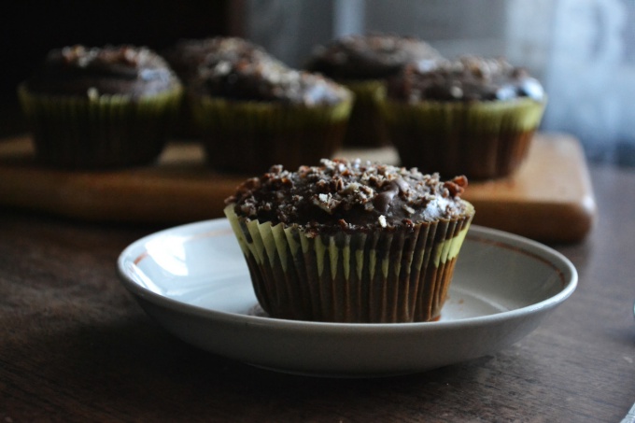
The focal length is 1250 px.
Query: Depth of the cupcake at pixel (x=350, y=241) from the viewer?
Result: About 14 in.
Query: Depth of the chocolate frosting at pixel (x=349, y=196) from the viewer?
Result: About 15 in.
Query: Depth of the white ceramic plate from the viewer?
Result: About 13 in.
